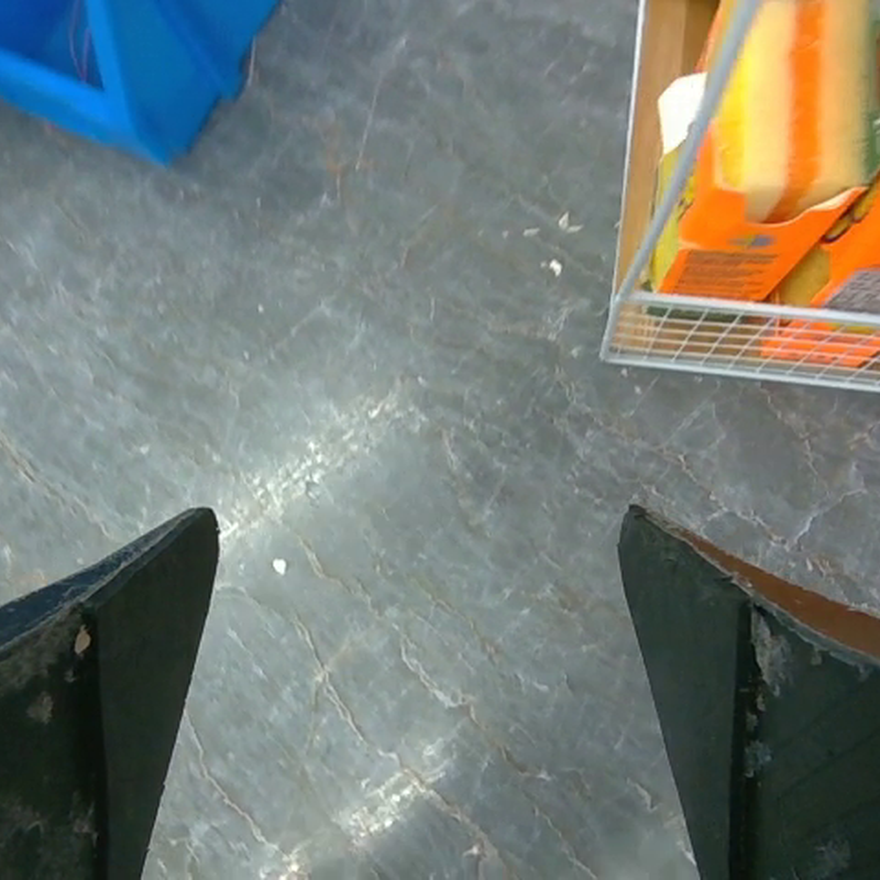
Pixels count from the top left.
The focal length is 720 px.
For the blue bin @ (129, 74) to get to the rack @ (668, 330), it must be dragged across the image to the right.
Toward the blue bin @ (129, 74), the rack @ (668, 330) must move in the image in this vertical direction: up.
